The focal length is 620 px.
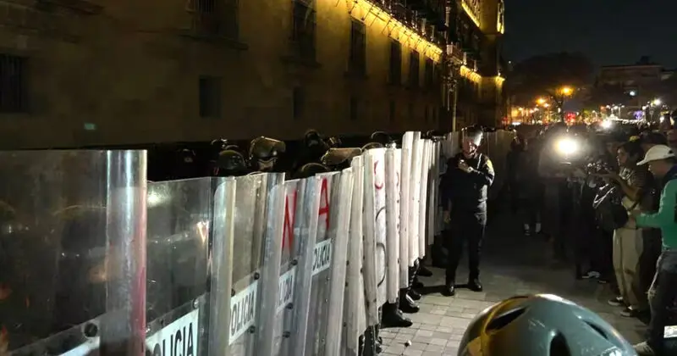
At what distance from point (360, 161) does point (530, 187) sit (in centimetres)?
967

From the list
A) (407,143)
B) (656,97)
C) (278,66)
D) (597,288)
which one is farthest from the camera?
(656,97)

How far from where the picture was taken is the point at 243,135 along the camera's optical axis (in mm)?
14781

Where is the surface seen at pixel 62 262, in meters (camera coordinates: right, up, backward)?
(-0.82, -0.25, -1.84)

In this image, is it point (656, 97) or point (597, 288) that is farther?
point (656, 97)

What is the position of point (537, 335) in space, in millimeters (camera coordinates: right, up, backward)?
(716, -564, -2227)

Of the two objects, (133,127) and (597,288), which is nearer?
(597,288)

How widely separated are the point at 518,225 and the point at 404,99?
59.8ft

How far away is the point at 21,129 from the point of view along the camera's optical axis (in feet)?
28.4

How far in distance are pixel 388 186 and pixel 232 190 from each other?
3.20m

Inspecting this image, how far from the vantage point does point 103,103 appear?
33.3ft

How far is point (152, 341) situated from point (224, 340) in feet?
1.65

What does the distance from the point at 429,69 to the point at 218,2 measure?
28318mm

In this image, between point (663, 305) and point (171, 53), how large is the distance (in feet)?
31.4

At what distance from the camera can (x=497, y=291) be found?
27.6ft

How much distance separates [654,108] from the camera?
156ft

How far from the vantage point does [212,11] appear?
13.5 meters

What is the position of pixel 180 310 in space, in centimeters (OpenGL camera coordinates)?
(-62, -52, -245)

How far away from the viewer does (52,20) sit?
8992 mm

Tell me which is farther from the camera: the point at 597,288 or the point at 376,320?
the point at 597,288

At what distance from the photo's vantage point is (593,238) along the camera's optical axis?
30.5 feet

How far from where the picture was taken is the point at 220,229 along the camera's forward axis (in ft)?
8.72

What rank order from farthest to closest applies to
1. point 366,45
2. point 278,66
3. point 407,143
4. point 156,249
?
point 366,45 > point 278,66 > point 407,143 > point 156,249
